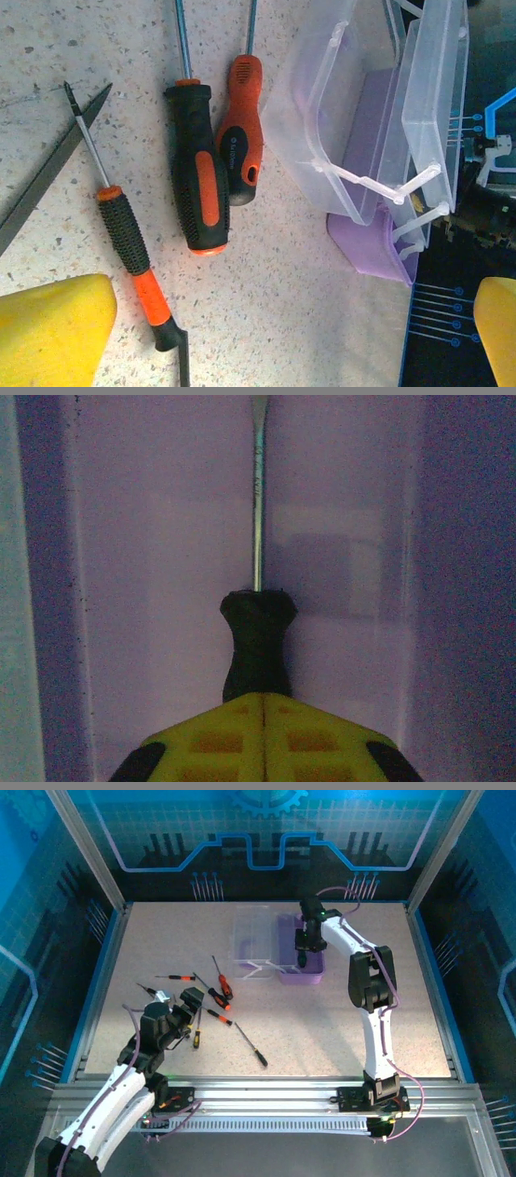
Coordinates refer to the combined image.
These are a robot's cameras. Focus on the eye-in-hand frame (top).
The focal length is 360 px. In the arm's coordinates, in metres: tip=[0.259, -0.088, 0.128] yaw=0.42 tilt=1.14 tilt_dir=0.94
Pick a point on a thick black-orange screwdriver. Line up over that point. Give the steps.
Thick black-orange screwdriver: at (196, 172)
Spot straight below the gripper: (44, 244)
Offset right in the image ≈ 0.063 m
Offset up in the image ≈ 0.029 m
Image right, in the arm's axes = (cos(yaw), sin(yaw)) = (cos(0.42), sin(0.42)) = (0.913, 0.408)
Image up, in the arm's axes = (-sin(yaw), cos(yaw)) = (-0.408, 0.913)
Move = offset right * image right + offset up * image up = 0.063 * (0.913, 0.408) + 0.029 * (-0.408, 0.913) = (0.046, 0.052) m
Target = tip + move = (0.259, -0.088) + (0.046, 0.052) = (0.305, -0.036) m
Distance to move = sqrt(0.046^2 + 0.052^2) = 0.069 m
Lined up already (within 0.02 m)? 0.069 >= 0.02, so no
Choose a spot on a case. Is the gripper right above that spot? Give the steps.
Case: at (363, 125)
Spot straight below the gripper: (44, 244)
Offset right in the image ≈ 0.361 m
Offset up in the image ≈ 0.081 m
Image right, in the arm's axes = (cos(yaw), sin(yaw)) = (cos(0.42), sin(0.42)) = (0.913, 0.408)
Image up, in the arm's axes = (-sin(yaw), cos(yaw)) = (-0.408, 0.913)
Move = offset right * image right + offset up * image up = 0.361 * (0.913, 0.408) + 0.081 * (-0.408, 0.913) = (0.297, 0.221) m
Target = tip + move = (0.259, -0.088) + (0.297, 0.221) = (0.556, 0.133) m
Distance to move = sqrt(0.297^2 + 0.221^2) = 0.370 m
Lined up (within 0.02 m)? 0.370 >= 0.02, so no
